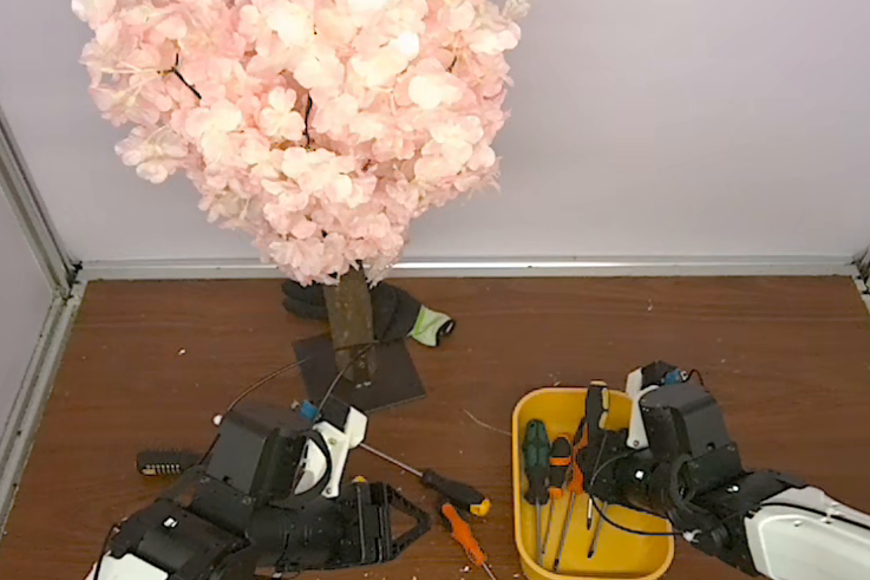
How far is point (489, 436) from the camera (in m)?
1.06
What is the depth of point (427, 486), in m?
1.00
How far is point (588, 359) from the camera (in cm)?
113.1
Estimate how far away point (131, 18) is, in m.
0.60
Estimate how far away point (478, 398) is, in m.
1.10
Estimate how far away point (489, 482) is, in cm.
101.2
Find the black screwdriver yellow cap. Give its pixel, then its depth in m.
(481, 508), 0.966 m
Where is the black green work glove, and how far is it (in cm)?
(398, 317), 115.5 cm
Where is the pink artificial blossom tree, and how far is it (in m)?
(325, 56), 0.623 m
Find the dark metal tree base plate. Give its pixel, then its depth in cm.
(393, 379), 111.3 cm
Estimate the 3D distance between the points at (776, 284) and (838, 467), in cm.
31.7
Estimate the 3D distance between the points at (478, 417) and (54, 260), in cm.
65.8
